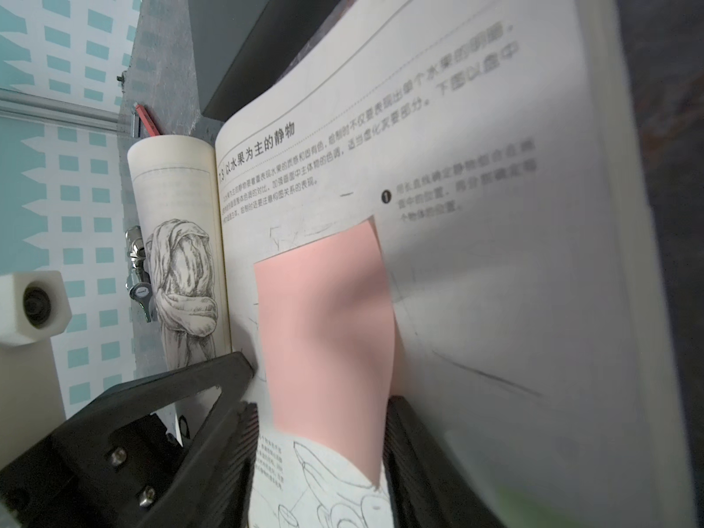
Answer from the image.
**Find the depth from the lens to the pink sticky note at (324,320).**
It's 11.7 centimetres away.

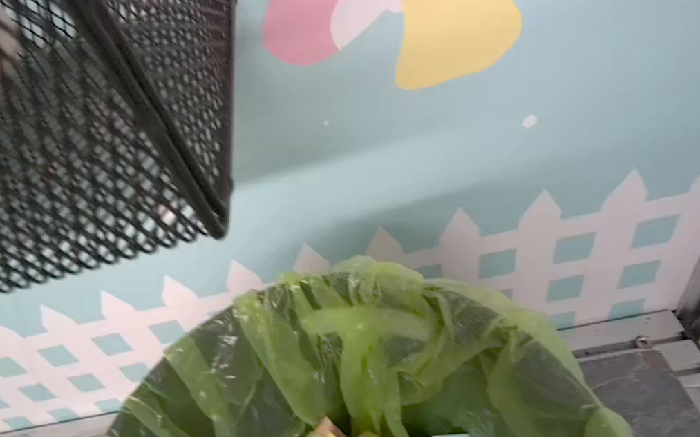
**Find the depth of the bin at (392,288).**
It's 20.8 centimetres away.

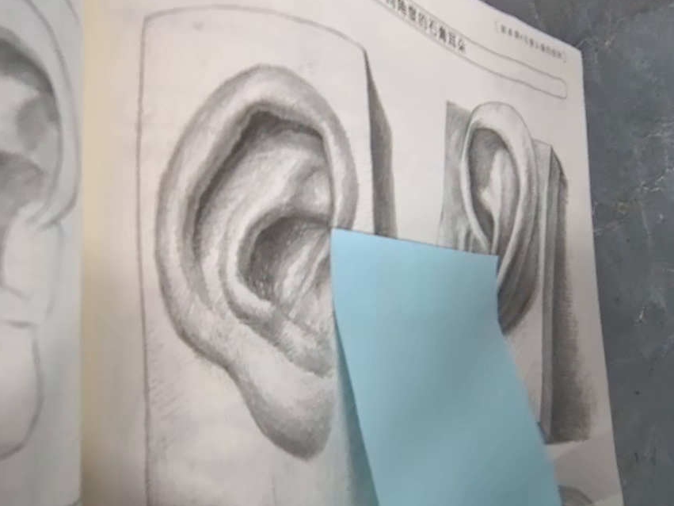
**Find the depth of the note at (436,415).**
It's 13.4 centimetres away.

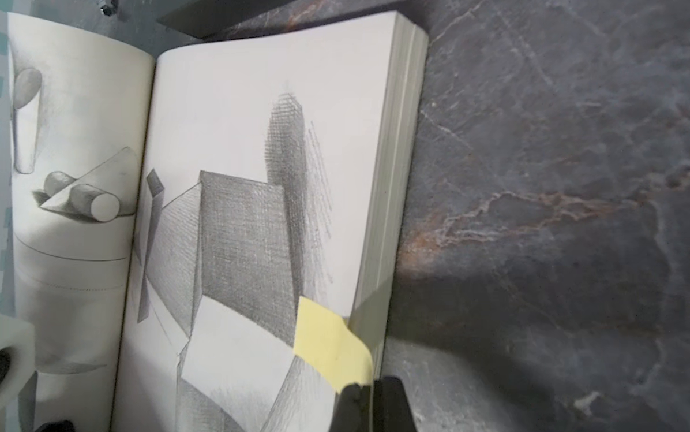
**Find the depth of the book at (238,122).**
It's 17.0 centimetres away.

